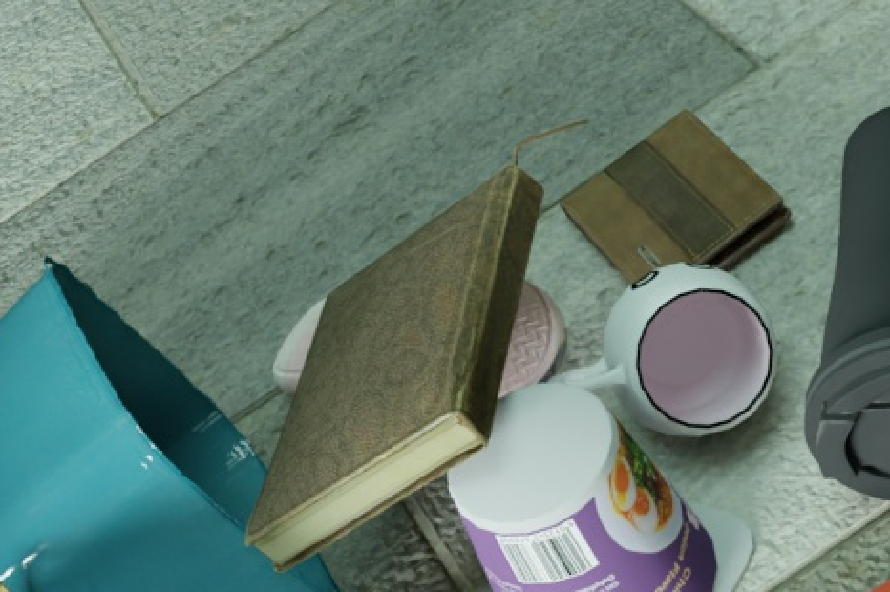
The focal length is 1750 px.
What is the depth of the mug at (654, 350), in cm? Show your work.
Edges: (746, 287), (640, 424)
Real span parallel to the image plane ≈ 9.0 cm
Apparent span = √((746 − 640)² + (424 − 287)²) = 173 px
Distance from the camera = focal length × real span / apparent span = 1750 × 9.0 / 173 = 91.0 cm
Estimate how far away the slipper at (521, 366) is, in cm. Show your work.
Edges: (272, 362), (566, 334)
Real span parallel to the image plane ≈ 17.0 cm
Apparent span = √((566 − 272)² + (362 − 334)²) = 295 px
Distance from the camera = focal length × real span / apparent span = 1750 × 17.0 / 295 = 100.8 cm
